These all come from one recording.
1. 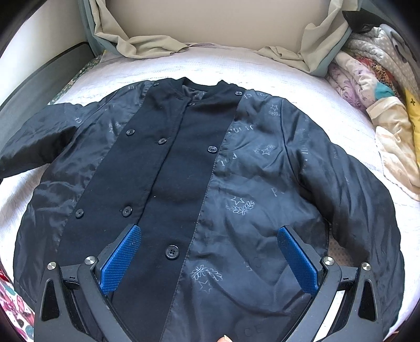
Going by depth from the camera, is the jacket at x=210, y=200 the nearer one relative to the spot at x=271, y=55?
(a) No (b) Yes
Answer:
b
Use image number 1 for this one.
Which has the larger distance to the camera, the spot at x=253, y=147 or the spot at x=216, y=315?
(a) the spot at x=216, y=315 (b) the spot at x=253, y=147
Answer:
b
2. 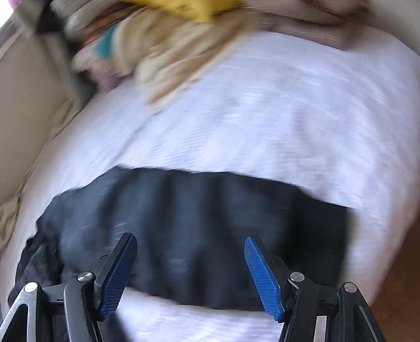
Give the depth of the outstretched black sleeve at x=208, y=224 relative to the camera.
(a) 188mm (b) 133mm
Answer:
a
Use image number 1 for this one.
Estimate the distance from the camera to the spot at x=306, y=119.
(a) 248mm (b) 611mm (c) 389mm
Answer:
a
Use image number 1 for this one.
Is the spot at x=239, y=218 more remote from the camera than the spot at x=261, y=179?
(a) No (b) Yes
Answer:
a
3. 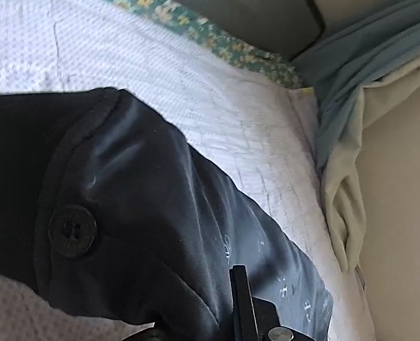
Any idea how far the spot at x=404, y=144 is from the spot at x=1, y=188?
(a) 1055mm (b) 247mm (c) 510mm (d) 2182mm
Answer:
a
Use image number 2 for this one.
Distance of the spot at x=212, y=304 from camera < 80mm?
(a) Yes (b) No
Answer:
b
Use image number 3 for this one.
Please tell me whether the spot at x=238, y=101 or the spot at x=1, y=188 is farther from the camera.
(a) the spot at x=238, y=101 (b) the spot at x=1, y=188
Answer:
a
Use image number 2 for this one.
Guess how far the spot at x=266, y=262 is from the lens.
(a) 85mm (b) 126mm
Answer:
a
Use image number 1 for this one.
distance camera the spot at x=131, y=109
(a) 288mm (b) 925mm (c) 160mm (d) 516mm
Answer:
a
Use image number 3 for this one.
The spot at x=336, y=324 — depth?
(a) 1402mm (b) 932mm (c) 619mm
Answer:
c
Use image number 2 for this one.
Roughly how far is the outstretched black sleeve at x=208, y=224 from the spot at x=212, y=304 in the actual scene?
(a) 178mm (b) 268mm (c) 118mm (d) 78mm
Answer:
d
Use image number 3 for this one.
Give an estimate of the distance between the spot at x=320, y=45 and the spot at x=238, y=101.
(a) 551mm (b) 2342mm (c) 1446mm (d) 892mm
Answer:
a
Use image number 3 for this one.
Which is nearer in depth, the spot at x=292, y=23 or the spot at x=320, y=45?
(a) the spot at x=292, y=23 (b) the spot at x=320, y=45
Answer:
a
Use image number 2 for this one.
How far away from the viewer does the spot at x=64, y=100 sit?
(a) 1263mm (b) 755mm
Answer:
b
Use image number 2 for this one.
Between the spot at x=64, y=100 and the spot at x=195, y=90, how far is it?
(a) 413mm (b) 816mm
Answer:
b
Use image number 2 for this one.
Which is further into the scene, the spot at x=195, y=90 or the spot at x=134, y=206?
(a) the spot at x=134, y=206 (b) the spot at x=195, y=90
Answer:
b
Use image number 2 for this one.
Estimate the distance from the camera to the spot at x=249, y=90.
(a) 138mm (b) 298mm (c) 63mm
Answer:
b
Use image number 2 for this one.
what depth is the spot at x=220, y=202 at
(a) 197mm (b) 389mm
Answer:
a
